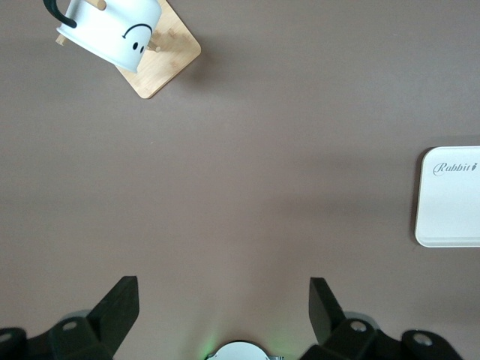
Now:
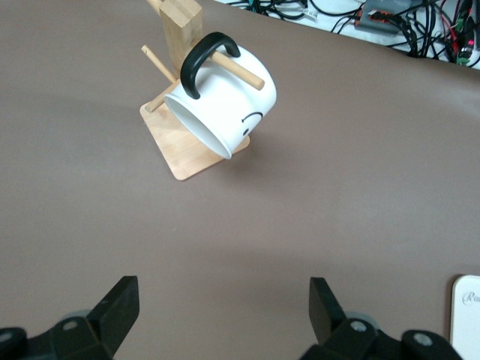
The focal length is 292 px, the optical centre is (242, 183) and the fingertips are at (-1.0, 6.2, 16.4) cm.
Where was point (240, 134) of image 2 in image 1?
[129, 49]
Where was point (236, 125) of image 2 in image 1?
[119, 42]
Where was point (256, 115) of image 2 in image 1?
[138, 28]
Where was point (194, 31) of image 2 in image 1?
out of view
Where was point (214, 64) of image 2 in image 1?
out of view
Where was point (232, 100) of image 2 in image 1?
[104, 21]
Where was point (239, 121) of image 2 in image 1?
[120, 37]
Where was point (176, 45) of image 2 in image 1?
out of view
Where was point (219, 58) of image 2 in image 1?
out of view
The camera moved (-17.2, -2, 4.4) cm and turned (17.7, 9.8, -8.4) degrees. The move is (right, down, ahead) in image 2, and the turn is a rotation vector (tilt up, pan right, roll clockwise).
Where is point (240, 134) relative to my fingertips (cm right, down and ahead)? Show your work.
Same point in image 1: (129, 49)
Lens distortion: small
With the camera's turn undone = (129, 49) rotated by (-17.7, -9.8, 8.4) degrees = (96, 124)
Parallax in x = 96 − 240 = -144 px
Pixels from centre = 96 − 242 = -146 px
Depth = (focal length × move right − pixels from centre × move ahead) / parallax = (292 × (-17.2) − (-146) × 4.4) / (-144) = (-5022.4 − (-642.4)) / (-144) = -4380 / (-144) = 30.4 cm
Right of the camera = (x − centre x) × depth / focal length = (240 − 242) × 30.4 / 292 = -0.2 cm
Down from the camera = (y − centre y) × depth / focal length = (134 − 183) × 30.4 / 292 = -5.1 cm
Offset = (right, down, depth) − fingertips = (-0.2, -5.1, 30.4) − (-1.0, 6.2, 16.4) = (0.8, -11.3, 14.0) cm
Between the fingers? no
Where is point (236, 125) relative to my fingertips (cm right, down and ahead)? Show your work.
Same point in image 1: (119, 42)
Lens distortion: small
With the camera's turn undone = (119, 42) rotated by (-17.7, -9.8, 8.4) degrees = (88, 116)
Parallax in x = 88 − 236 = -148 px
Pixels from centre = 88 − 242 = -154 px
Depth = (focal length × move right − pixels from centre × move ahead) / parallax = (292 × (-17.2) − (-154) × 4.4) / (-148) = (-5022.4 − (-677.6)) / (-148) = -4344.8 / (-148) = 29.4 cm
Right of the camera = (x − centre x) × depth / focal length = (236 − 242) × 29.4 / 292 = -0.6 cm
Down from the camera = (y − centre y) × depth / focal length = (125 − 183) × 29.4 / 292 = -5.8 cm
Offset = (right, down, depth) − fingertips = (-0.6, -5.8, 29.4) − (-1.0, 6.2, 16.4) = (0.4, -12.0, 13.0) cm
Between the fingers? no
